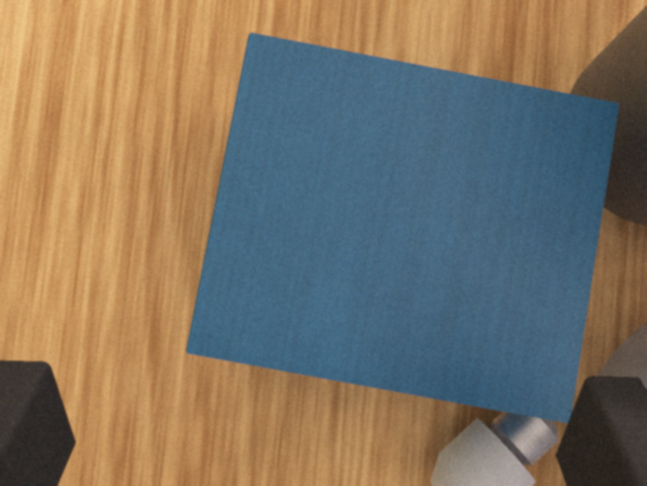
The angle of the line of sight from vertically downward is 4 degrees.
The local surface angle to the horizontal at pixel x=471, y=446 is 59 degrees.
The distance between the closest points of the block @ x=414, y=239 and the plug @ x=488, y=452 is 0.6 centimetres.
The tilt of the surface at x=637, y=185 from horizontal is 85 degrees.
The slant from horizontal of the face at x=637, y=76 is 85 degrees.
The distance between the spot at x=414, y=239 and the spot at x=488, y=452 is 6.9 centimetres.
